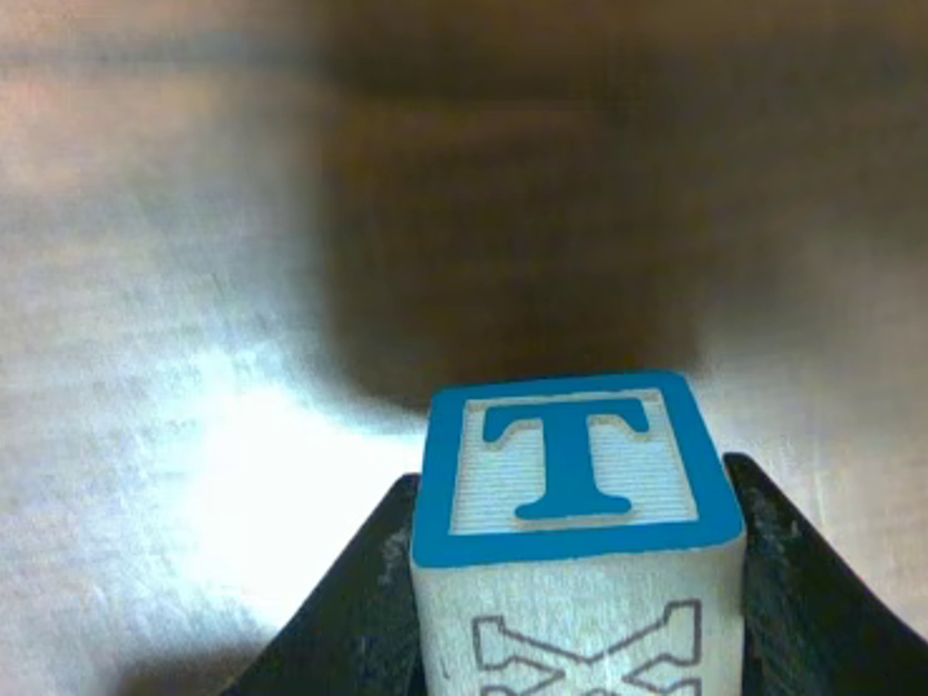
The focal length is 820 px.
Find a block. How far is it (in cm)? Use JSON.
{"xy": [577, 518], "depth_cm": 7.1}
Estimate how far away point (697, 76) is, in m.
0.104
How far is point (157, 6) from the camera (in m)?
0.097
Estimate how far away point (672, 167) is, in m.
0.107
